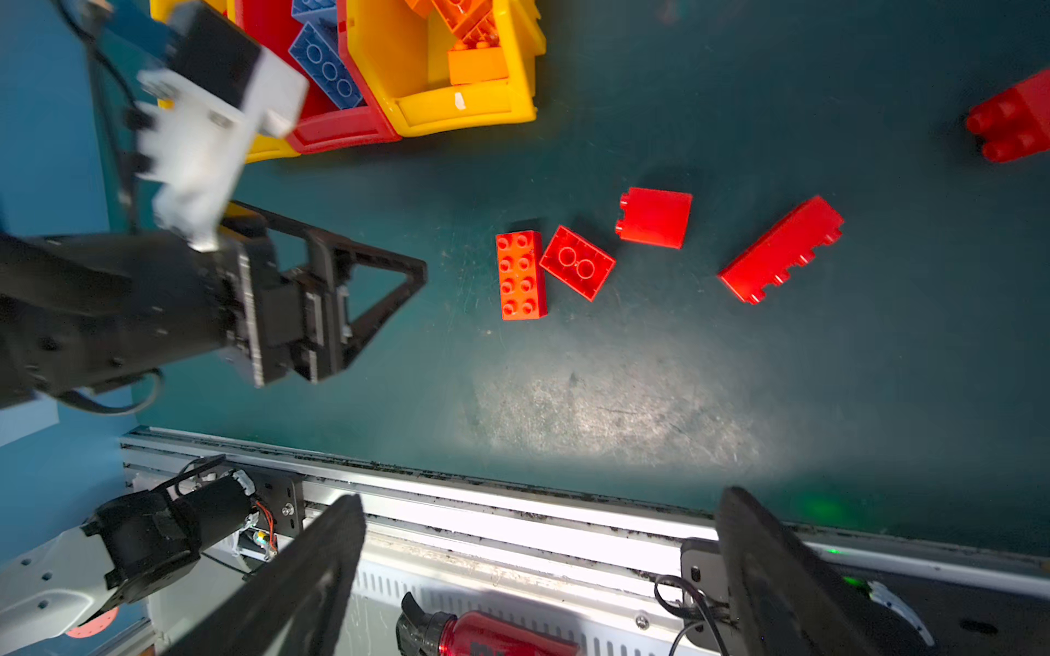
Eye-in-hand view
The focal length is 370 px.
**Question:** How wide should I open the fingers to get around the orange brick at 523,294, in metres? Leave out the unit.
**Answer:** 0.034

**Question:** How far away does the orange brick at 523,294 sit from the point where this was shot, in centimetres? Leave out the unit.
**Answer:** 28.5

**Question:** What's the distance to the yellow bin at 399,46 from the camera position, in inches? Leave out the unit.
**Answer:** 11.3

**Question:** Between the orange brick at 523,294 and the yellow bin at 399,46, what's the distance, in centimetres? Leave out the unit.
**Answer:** 20.5

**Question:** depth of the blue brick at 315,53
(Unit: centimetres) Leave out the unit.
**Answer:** 31.5

